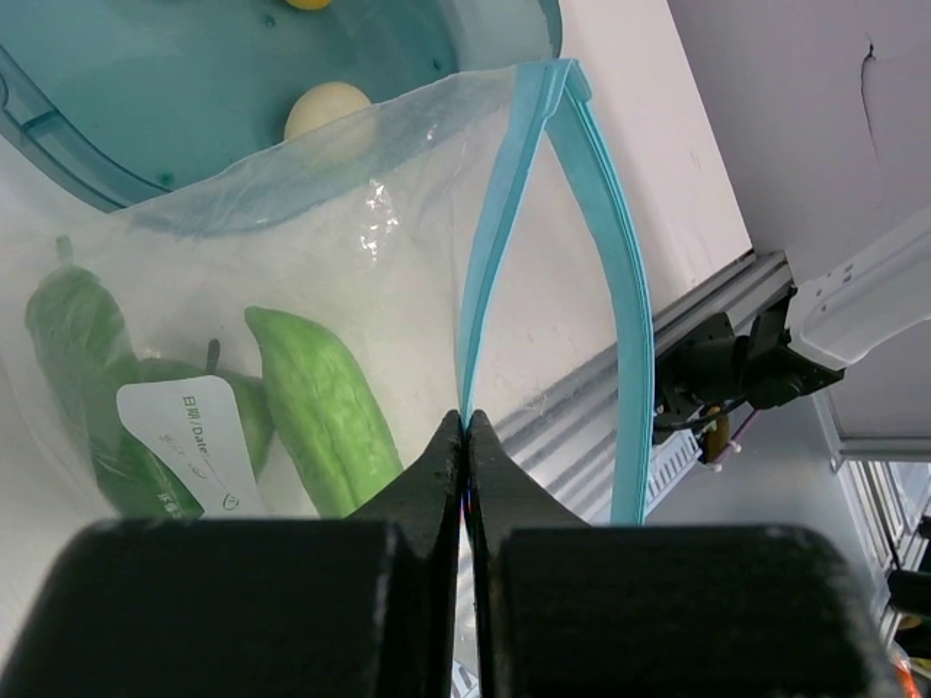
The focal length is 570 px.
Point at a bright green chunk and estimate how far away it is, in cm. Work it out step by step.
Location: (323, 409)
Edge pixels: (273, 423), (366, 379)
Apparent size = sqrt((366 - 273)^2 + (423 - 379)^2) = 103 px
True size: about 4.7 cm
Depth = focal length * true size / apparent size = 570 * 4.7 / 103 = 26.0 cm
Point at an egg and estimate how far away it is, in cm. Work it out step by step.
Location: (330, 108)
Edge pixels: (287, 119), (358, 89)
Apparent size = sqrt((358 - 287)^2 + (119 - 89)^2) = 77 px
True size: about 4.9 cm
Depth = focal length * true size / apparent size = 570 * 4.9 / 77 = 36.3 cm
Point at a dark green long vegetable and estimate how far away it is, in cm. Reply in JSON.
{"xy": [73, 333], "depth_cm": 26.4}
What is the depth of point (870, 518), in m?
0.835
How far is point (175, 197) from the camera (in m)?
0.311
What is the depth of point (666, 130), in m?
0.634
